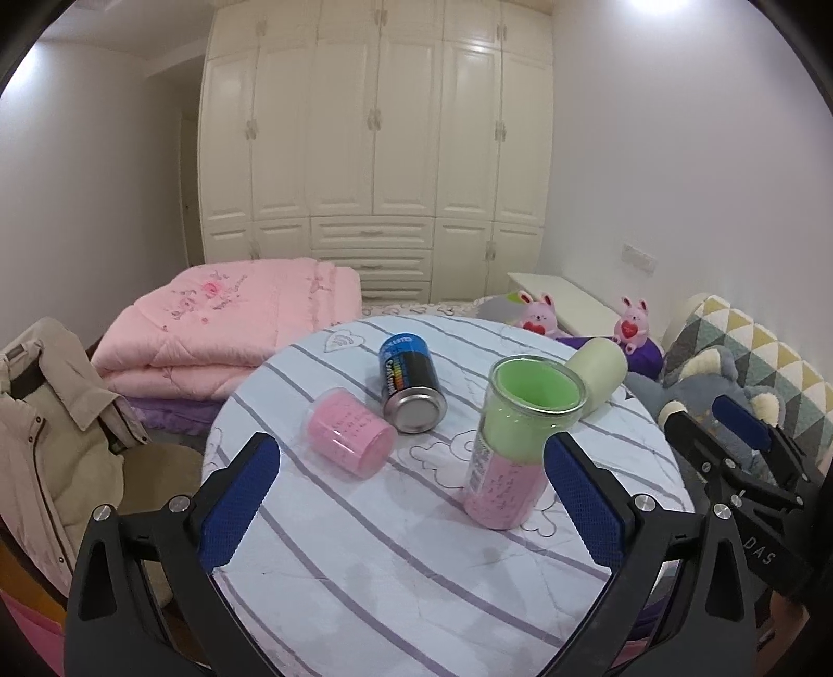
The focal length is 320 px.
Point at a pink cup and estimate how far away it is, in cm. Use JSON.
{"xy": [342, 428], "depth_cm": 26.0}
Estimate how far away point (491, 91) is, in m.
1.530
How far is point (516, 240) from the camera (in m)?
2.034
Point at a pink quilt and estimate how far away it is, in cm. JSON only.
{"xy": [198, 335], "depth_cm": 77.0}
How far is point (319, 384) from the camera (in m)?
0.391
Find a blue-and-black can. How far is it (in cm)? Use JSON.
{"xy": [415, 405], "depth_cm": 30.7}
